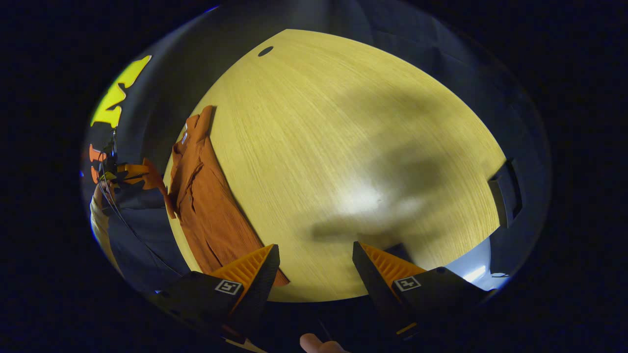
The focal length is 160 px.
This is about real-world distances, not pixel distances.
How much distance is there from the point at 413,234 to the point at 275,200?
194mm

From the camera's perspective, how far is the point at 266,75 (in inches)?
10.35

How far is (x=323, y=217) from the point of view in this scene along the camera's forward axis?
0.192 m

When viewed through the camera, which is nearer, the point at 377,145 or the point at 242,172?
the point at 377,145

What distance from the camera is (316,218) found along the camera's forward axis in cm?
19.6

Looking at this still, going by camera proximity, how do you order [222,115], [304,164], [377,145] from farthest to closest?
[222,115]
[304,164]
[377,145]

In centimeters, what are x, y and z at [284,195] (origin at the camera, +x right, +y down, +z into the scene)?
(-4.4, 2.5, 22.1)

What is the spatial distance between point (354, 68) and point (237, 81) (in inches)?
13.47

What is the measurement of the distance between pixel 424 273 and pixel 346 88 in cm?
24.5

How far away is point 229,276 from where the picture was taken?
0.075 m

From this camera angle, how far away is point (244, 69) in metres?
0.318

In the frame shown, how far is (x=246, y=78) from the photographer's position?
30.0 cm

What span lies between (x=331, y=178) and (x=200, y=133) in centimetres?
39.2

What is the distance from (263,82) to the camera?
0.265m

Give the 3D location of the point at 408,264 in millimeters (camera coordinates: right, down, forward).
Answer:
(70, 71, 87)

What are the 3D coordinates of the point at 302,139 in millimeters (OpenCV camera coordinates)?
(-18, -65, 211)

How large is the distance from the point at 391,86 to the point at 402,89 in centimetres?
1.6

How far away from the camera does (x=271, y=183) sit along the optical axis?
0.234 m

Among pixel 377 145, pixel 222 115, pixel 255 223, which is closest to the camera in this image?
pixel 377 145

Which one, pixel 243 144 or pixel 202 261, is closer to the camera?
pixel 243 144

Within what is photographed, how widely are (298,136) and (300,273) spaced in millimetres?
236

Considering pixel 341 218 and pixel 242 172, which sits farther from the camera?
pixel 242 172

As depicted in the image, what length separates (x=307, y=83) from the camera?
0.699 ft
